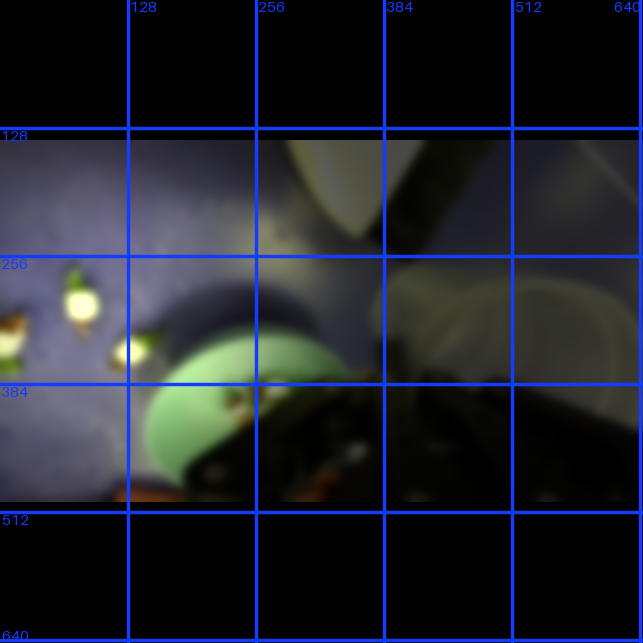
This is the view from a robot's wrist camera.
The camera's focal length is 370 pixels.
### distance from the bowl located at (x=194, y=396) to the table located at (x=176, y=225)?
15.9 cm

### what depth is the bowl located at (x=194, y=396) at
34.7 cm

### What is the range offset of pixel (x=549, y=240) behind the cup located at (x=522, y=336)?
18.5 cm

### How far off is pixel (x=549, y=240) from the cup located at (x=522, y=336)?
24.2 cm

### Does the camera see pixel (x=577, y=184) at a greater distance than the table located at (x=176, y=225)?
yes

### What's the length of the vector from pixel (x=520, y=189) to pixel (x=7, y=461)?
53.1 cm

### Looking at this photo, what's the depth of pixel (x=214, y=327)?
32.3 cm

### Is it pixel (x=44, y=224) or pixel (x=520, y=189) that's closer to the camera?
pixel (x=44, y=224)

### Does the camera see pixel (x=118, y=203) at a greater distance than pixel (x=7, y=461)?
no

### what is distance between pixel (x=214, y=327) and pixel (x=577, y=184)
36.6 cm

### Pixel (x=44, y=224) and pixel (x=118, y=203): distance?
5.1 cm

